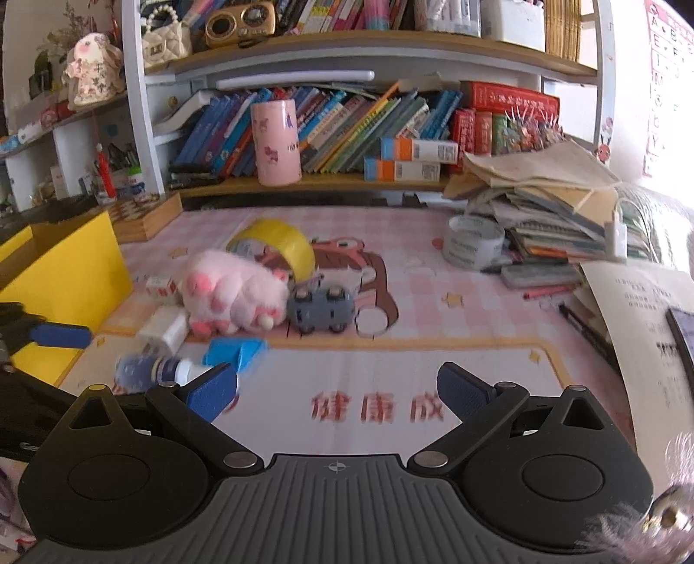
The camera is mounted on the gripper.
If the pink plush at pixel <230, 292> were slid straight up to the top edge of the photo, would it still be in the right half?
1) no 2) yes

1

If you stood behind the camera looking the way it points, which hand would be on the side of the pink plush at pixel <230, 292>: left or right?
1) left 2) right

1

